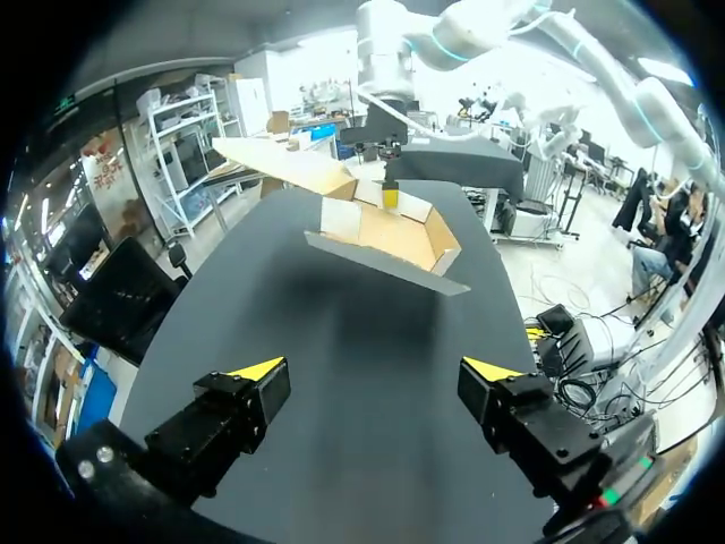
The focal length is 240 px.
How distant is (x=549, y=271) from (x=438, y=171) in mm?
1126

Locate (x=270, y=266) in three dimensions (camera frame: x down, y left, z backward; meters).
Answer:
(-0.029, 0.217, -0.468)

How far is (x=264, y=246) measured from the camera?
52.8 centimetres

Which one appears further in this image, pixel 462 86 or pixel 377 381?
pixel 462 86

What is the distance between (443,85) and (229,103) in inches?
138.32

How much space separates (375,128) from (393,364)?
353 millimetres

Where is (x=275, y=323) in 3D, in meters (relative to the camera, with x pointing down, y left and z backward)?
(0.070, 0.158, -0.359)

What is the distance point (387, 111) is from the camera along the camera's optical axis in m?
0.307

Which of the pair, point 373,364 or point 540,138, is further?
point 540,138

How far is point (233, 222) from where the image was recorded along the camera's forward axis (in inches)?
90.38

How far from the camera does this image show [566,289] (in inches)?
50.03

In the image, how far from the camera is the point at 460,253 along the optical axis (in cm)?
44.8

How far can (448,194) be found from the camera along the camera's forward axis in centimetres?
65.1

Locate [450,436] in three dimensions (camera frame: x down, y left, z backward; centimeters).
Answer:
(17.7, -8.7, -21.8)

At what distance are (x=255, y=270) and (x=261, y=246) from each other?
0.296 ft

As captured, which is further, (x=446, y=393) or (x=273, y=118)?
(x=273, y=118)

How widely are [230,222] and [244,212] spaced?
0.222 meters

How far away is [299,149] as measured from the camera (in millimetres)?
1433

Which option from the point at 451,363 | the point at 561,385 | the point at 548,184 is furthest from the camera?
the point at 548,184

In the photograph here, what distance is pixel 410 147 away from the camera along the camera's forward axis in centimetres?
111.1

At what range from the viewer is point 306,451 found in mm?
216

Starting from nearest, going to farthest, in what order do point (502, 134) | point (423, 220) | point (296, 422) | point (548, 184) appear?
point (296, 422), point (423, 220), point (548, 184), point (502, 134)

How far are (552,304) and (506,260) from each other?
470 millimetres
